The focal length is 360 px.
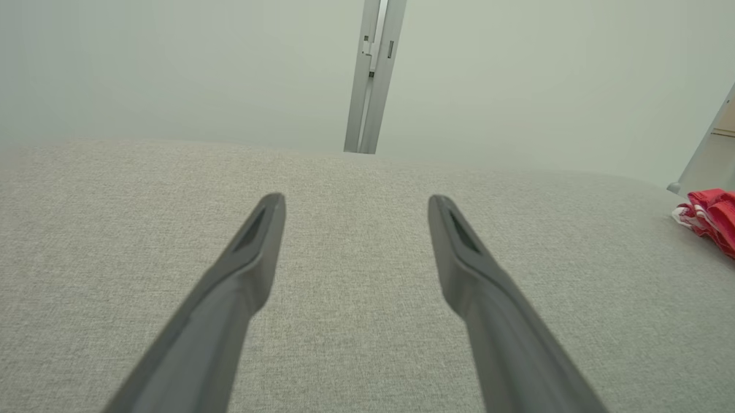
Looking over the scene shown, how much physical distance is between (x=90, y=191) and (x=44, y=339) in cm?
17.5

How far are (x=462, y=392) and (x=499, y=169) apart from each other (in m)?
0.395

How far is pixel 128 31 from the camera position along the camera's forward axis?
0.635 meters

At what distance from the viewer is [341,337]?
245 mm

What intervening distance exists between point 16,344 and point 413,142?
0.783m

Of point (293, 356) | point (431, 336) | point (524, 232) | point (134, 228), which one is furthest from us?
point (524, 232)

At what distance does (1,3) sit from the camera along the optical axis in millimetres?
566

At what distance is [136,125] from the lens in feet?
2.406

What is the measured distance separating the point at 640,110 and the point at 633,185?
1.533 ft

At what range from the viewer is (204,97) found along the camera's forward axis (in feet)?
2.387

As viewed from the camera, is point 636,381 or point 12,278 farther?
point 636,381

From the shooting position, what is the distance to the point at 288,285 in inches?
10.68

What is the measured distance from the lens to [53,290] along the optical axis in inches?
9.02

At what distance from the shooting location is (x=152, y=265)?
10.36 inches

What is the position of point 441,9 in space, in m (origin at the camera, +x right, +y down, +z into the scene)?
(0.154, -0.406, 0.718)

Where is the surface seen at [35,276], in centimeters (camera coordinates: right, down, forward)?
(-23.8, 5.1, 23.6)

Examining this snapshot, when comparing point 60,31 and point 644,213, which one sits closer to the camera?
point 644,213

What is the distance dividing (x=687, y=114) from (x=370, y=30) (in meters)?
0.911

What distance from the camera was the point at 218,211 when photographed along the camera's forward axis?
33.1cm

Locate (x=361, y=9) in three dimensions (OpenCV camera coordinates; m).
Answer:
(-0.011, -0.399, 0.695)

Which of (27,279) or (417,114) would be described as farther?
(417,114)

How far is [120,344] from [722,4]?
4.295 ft

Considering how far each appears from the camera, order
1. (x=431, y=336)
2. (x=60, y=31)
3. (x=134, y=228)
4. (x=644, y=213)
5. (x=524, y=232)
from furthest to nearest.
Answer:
1. (x=60, y=31)
2. (x=644, y=213)
3. (x=524, y=232)
4. (x=134, y=228)
5. (x=431, y=336)
